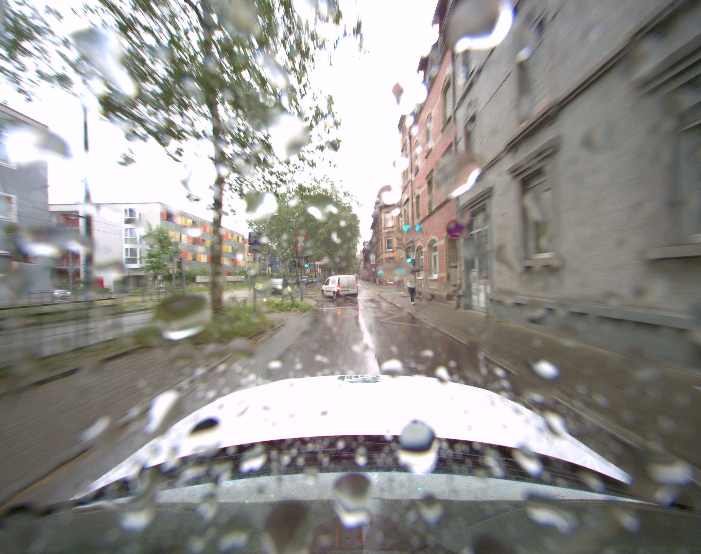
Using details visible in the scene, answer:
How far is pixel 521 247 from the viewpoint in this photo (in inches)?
266

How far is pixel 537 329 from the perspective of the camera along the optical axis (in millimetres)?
6075

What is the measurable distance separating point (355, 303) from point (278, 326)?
1103cm

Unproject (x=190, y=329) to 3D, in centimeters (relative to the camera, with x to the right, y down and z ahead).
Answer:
(-377, 121, 599)

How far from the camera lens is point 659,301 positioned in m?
3.72

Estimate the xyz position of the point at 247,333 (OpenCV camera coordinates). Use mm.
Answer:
(-2693, 1427, 6573)

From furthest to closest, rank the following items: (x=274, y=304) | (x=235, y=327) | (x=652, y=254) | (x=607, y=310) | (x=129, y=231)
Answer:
(x=129, y=231)
(x=274, y=304)
(x=235, y=327)
(x=607, y=310)
(x=652, y=254)

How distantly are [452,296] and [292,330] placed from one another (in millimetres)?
7758

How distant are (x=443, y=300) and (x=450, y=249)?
2.44m

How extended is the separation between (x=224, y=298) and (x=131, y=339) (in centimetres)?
230

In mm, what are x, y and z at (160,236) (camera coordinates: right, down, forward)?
(-25080, -4993, 33714)

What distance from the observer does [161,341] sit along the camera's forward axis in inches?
217

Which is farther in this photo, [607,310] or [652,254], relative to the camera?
[607,310]

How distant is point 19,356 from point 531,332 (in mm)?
9173

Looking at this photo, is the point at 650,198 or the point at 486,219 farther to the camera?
the point at 486,219

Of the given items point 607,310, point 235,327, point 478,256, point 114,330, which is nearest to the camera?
point 607,310

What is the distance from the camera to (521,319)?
6.74 metres

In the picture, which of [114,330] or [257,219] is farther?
[257,219]

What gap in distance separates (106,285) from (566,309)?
51.0m

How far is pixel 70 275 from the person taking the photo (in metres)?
39.0

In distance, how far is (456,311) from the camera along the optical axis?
391 inches

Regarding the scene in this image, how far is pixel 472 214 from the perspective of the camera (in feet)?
31.8

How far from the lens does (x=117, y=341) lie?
525 cm
